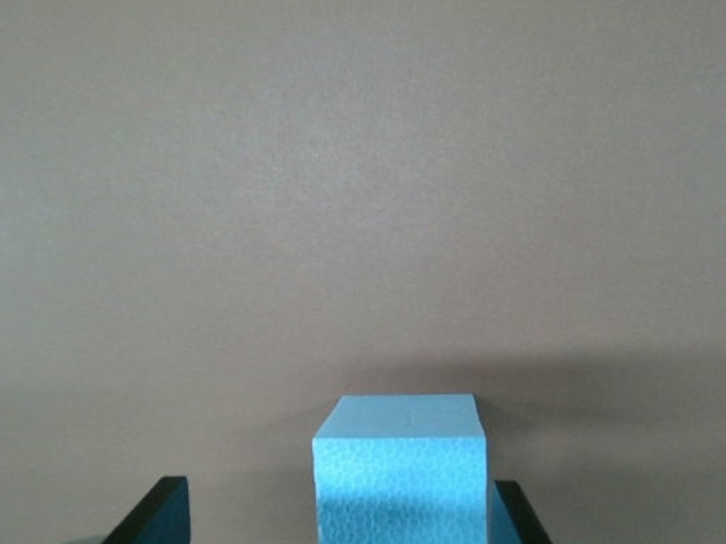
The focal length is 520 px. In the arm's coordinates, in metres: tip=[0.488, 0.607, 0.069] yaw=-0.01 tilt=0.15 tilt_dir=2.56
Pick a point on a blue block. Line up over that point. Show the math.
Blue block: pixel (399, 462)
Going straight down, the gripper lands at: (344, 491)
Gap right in the image ≈ 0.018 m
Gap up in the image ≈ 0.011 m
Image right, in the arm's axes = (cos(yaw), sin(yaw)) = (cos(-0.01), sin(-0.01)) = (1.000, -0.010)
Image up, in the arm's axes = (-sin(yaw), cos(yaw)) = (0.010, 1.000)
Move = gap right * image right + gap up * image up = 0.018 * (1.000, -0.010) + 0.011 * (0.010, 1.000) = (0.018, 0.011) m
Goal = tip + move = (0.488, 0.607) + (0.018, 0.011) = (0.506, 0.618) m
Distance to move = sqrt(0.018^2 + 0.011^2) = 0.021 m
Lined up before moving (within 0.02 m)? 0.021 >= 0.02, so no
